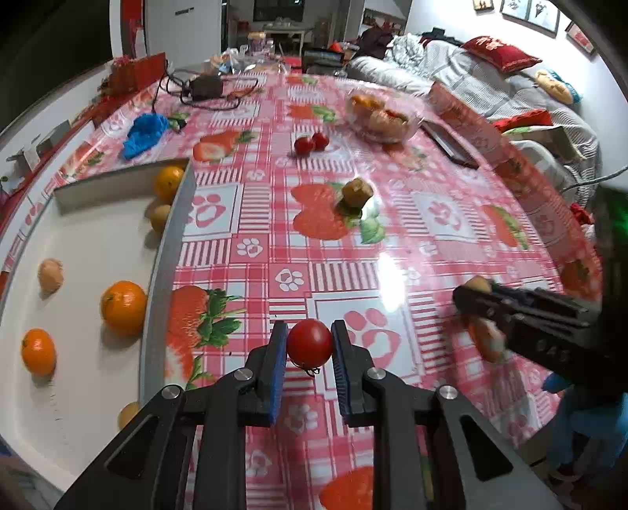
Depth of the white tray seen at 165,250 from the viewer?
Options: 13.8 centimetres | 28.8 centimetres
13.8 centimetres

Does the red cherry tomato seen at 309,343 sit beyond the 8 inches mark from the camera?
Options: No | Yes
No

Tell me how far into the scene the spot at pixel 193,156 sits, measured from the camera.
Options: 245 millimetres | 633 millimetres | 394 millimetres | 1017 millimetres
245 millimetres

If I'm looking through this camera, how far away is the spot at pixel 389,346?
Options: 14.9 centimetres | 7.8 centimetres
14.9 centimetres

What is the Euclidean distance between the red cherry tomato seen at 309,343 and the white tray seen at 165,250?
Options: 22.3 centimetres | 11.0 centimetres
11.0 centimetres

